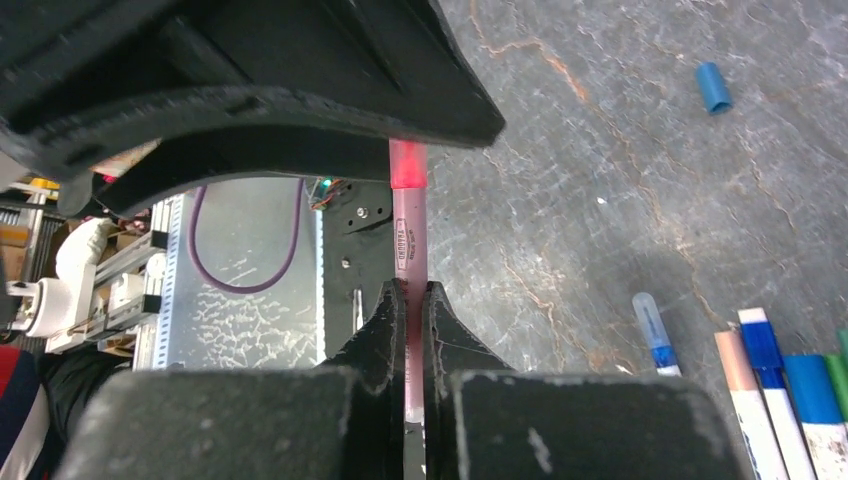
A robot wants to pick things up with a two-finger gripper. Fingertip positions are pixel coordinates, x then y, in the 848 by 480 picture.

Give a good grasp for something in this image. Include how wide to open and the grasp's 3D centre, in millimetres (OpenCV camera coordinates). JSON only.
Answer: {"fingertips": [[627, 337], [685, 321]], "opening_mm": 33, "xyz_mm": [139, 52, 256]}

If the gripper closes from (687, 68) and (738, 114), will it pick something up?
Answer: Yes

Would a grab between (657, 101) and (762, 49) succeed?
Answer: Yes

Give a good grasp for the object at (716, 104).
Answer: [[698, 55], [729, 124]]

